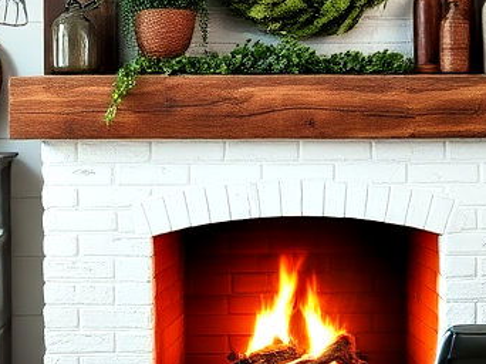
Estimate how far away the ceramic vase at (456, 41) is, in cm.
446.1
